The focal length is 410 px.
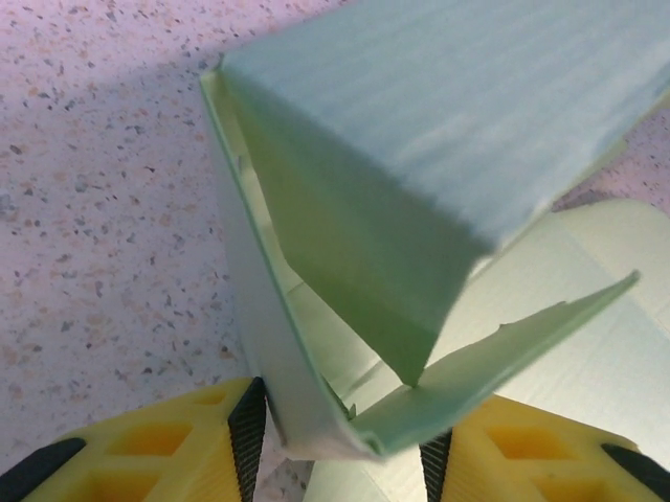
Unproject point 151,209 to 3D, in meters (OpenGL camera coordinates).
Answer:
(-0.061, 0.014, -0.135)

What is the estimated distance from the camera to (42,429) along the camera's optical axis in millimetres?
110

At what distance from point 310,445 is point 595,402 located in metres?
0.147

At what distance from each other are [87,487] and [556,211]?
0.664ft

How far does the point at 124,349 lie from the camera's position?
0.122m

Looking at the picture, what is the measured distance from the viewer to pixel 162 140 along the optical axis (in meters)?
0.142

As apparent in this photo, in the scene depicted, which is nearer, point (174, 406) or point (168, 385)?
point (174, 406)

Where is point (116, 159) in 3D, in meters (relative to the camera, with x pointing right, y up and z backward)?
(-0.073, 0.031, -0.136)

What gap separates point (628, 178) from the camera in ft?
0.702

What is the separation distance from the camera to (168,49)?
0.499 feet

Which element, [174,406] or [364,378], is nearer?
[174,406]

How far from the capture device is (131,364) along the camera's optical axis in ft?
0.397

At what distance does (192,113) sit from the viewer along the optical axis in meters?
0.148

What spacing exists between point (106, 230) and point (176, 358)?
46mm

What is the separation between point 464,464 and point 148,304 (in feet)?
0.337

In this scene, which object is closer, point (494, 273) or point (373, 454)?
point (373, 454)

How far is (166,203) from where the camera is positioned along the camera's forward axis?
0.137 meters

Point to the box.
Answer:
(419, 137)
